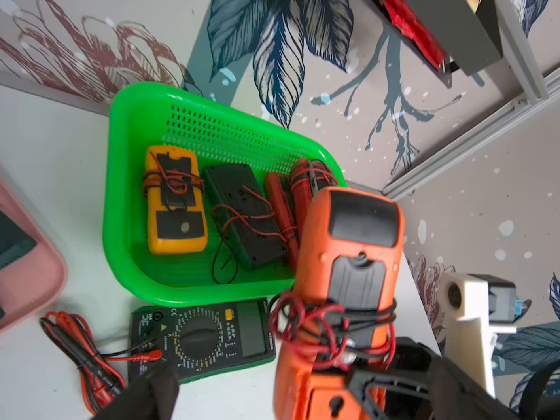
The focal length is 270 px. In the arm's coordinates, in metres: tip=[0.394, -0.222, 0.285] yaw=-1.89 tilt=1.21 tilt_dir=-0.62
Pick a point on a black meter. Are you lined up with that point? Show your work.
Black meter: at (217, 338)
Where the gripper would land, going straight down: (137, 409)
Offset right in the image ≈ 0.059 m
Offset up in the image ≈ 0.066 m
Image right, in the arm's axes = (cos(yaw), sin(yaw)) = (cos(-1.89), sin(-1.89)) = (-0.314, -0.949)
Image up, in the arm's axes = (-sin(yaw), cos(yaw)) = (0.949, -0.314)
Move = offset right * image right + offset up * image up = 0.059 * (-0.314, -0.949) + 0.066 * (0.949, -0.314) = (0.044, -0.077) m
Target = tip + move = (0.394, -0.222) + (0.044, -0.077) = (0.438, -0.299) m
Length of the move = sqrt(0.044^2 + (-0.077)^2) = 0.089 m
Lined up (within 0.02 m)? 0.089 >= 0.02, so no
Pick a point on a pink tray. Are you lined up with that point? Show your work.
Pink tray: at (24, 287)
Where the gripper would land, going straight down: (137, 409)
Offset right in the image ≈ -0.128 m
Offset up in the image ≈ 0.086 m
Image right, in the arm's axes = (cos(yaw), sin(yaw)) = (cos(-1.89), sin(-1.89)) = (-0.314, -0.949)
Image up, in the arm's axes = (-sin(yaw), cos(yaw)) = (0.949, -0.314)
Move = offset right * image right + offset up * image up = -0.128 * (-0.314, -0.949) + 0.086 * (0.949, -0.314) = (0.122, 0.094) m
Target = tip + move = (0.394, -0.222) + (0.122, 0.094) = (0.516, -0.128) m
Length of the move = sqrt(0.122^2 + 0.094^2) = 0.154 m
Lined up (within 0.02 m)? 0.154 >= 0.02, so no
